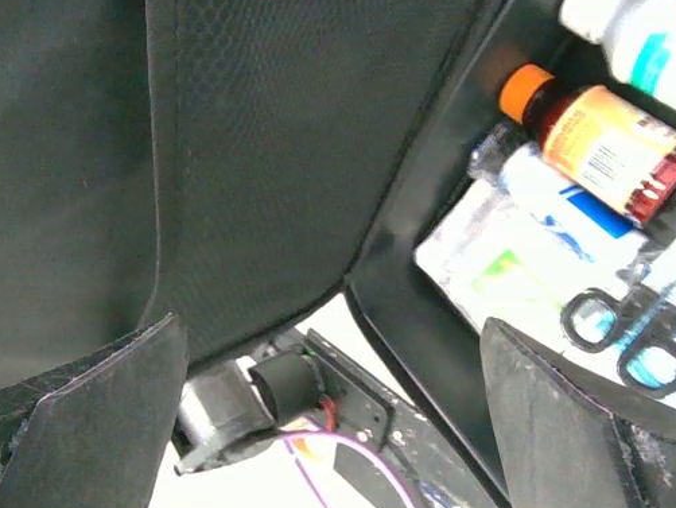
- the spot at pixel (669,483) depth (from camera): 5.9 centimetres
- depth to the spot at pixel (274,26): 15.7 centimetres
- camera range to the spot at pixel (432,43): 22.4 centimetres
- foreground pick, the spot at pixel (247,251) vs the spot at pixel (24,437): the spot at pixel (24,437)
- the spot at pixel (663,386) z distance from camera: 25.8 centimetres
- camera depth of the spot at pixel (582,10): 25.1 centimetres
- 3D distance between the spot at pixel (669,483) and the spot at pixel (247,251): 18.1 centimetres
